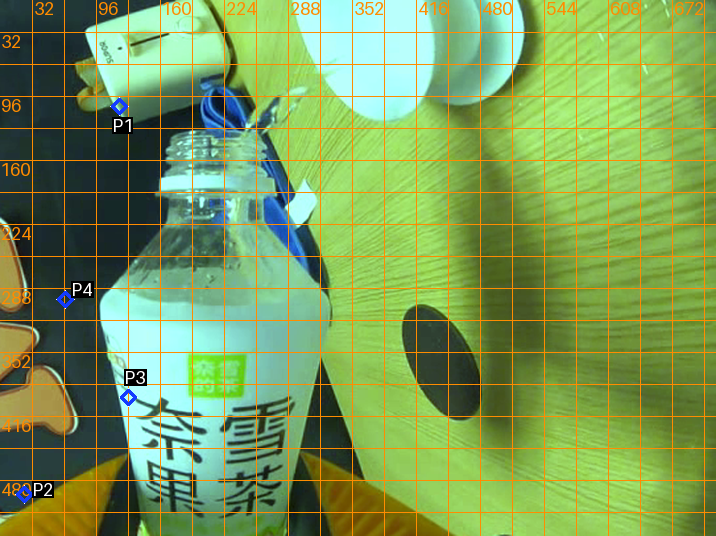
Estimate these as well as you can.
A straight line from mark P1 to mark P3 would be 0.467 metres long.
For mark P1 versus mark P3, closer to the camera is mark P3.
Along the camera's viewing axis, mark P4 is 0.450 metres out.
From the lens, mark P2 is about 0.382 metres away.
